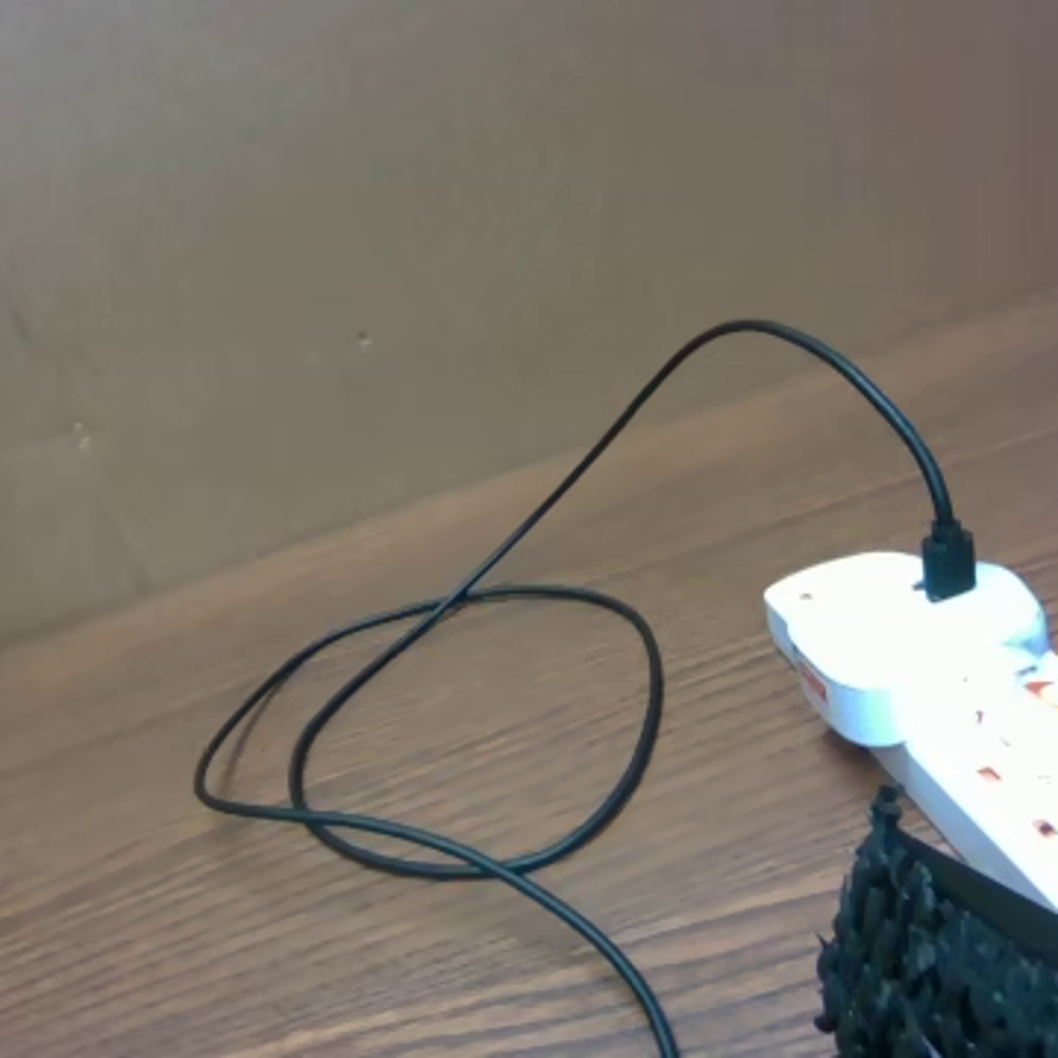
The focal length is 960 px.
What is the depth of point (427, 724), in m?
0.423
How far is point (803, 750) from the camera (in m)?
0.336
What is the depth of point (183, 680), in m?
0.532
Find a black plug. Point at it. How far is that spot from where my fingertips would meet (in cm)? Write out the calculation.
Where the fingertips would meet: at (386, 875), depth ≈ 9.5 cm
Black plug: at (947, 556), depth ≈ 29.0 cm
Ahead = object depth - fingertip depth = 29.0 - 9.5 = 19.5 cm
Right of the fingertips ≈ 17.1 cm
Down from the fingertips ≈ -2.5 cm
Distance = √(ahead² + right² + down²) = √(19.5² + 17.1² + (-2.5)²) = 26.1 cm
